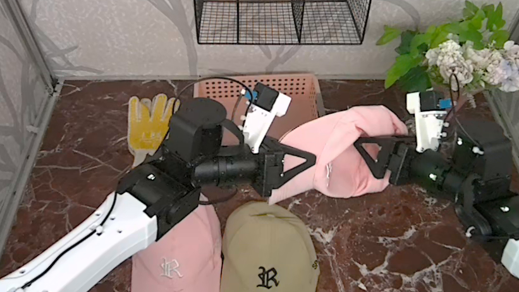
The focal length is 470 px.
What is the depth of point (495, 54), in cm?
87.9
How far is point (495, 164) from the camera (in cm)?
58.3
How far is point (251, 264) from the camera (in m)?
0.852
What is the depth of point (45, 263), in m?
0.463
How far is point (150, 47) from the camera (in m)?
1.196
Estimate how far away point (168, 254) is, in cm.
81.9
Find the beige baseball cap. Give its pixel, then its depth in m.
(270, 273), 0.831 m
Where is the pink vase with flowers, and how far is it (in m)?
(463, 60), 0.852 m
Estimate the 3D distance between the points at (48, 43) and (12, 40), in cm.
9.1
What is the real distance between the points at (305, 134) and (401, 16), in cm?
60.5
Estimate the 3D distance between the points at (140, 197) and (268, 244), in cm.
35.9
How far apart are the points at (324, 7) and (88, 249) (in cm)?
83.3
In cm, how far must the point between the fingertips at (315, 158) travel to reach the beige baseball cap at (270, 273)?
26.8
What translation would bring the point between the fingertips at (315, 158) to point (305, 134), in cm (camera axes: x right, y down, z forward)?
-1.5, -3.5, -0.3
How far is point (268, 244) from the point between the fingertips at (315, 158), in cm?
23.1
